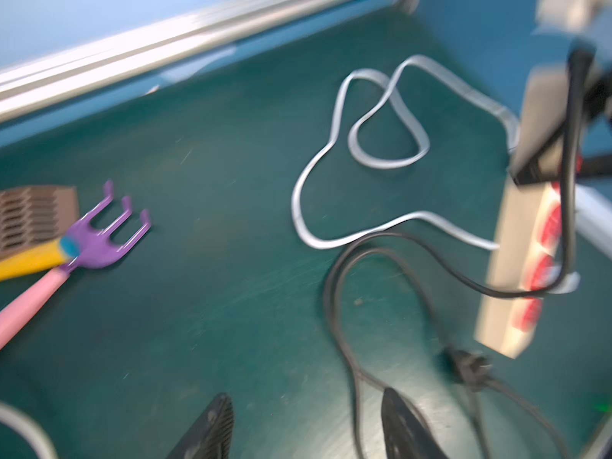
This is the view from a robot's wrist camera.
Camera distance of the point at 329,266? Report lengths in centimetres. Approximately 33.3 centimetres
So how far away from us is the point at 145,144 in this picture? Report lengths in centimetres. Approximately 36.1 centimetres
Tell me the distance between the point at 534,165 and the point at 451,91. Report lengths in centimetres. Approximately 35.1 centimetres
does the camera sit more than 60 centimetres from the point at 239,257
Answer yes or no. No
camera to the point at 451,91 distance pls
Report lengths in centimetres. Approximately 48.6 centimetres
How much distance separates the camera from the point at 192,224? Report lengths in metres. Approximately 0.329 metres
